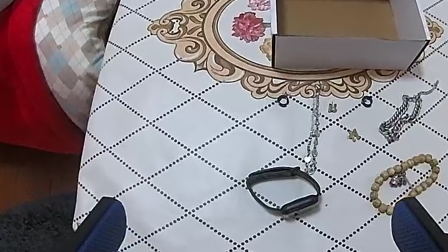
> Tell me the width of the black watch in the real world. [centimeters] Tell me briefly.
7.5 cm
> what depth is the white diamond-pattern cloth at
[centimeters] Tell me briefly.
I'd estimate 34.8 cm.
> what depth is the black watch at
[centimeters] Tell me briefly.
33.7 cm or so.
